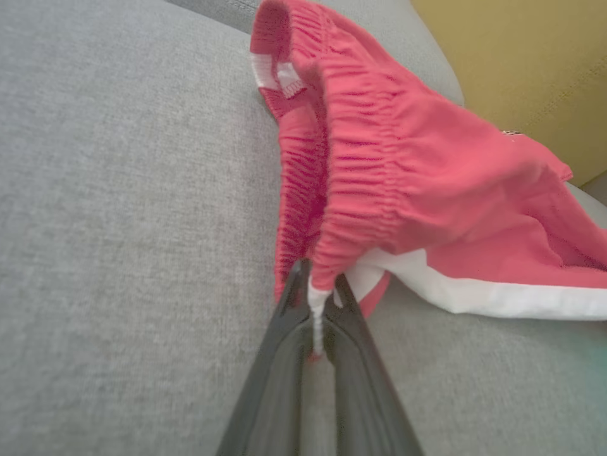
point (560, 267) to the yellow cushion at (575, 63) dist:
45 centimeters.
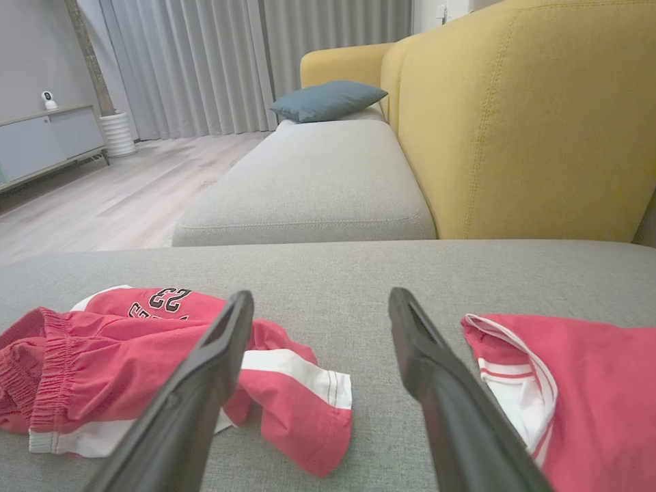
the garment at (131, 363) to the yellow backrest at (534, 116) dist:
57 centimeters.
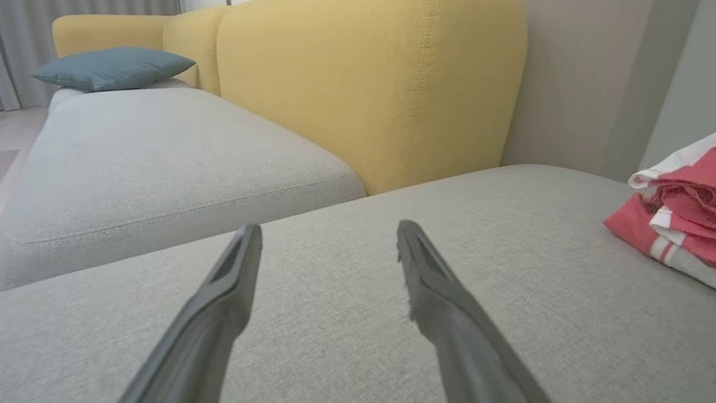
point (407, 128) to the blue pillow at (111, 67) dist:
128 centimeters.
